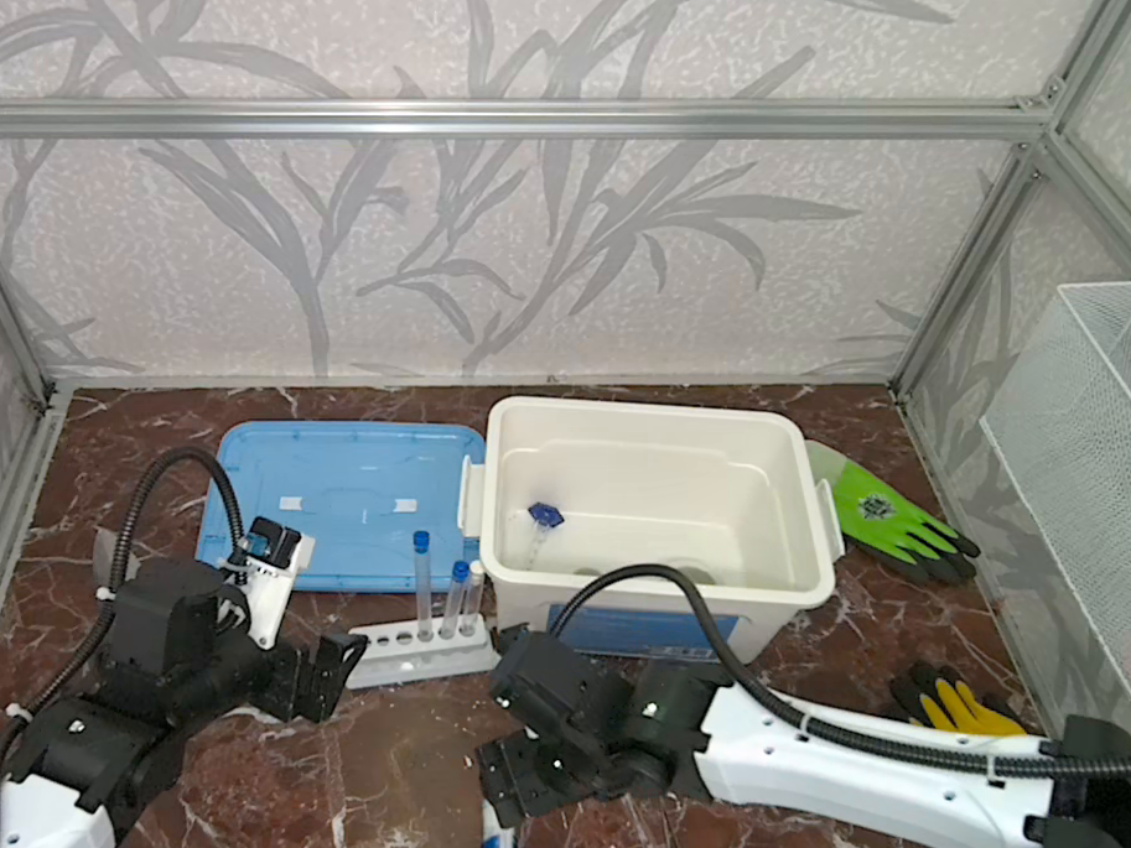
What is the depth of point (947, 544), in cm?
105.5
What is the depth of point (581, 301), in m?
1.202
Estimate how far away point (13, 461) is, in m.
1.231
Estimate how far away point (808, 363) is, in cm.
128.3
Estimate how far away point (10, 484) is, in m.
1.203
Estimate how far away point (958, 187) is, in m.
1.065
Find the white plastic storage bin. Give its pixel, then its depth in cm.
(564, 492), 108.7 cm
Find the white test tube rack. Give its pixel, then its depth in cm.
(416, 650), 94.7 cm
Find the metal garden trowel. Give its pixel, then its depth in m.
(104, 539), 1.108 m
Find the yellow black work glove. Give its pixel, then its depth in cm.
(930, 695), 92.9 cm
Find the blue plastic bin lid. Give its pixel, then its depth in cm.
(363, 493), 112.0 cm
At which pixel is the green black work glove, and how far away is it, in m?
(872, 513), 1.094 m
